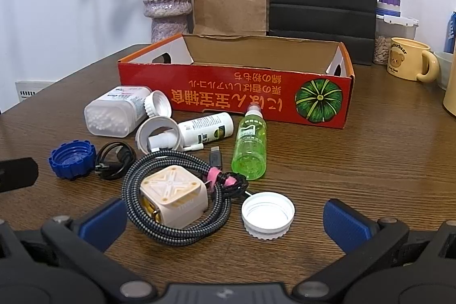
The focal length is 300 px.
Weighing the white spray bottle at <205, 130> against the yellow mug for camera distance, the nearer is the white spray bottle.
From the lens, the white screw cap at <268, 215> is about 22.2 cm away.
Of the red cardboard box and the ridged blue cap at <71, 159>, the one with the larger depth is the red cardboard box.
The estimated depth of the green translucent bottle at <249, 147> from the camera is 28.0 cm.
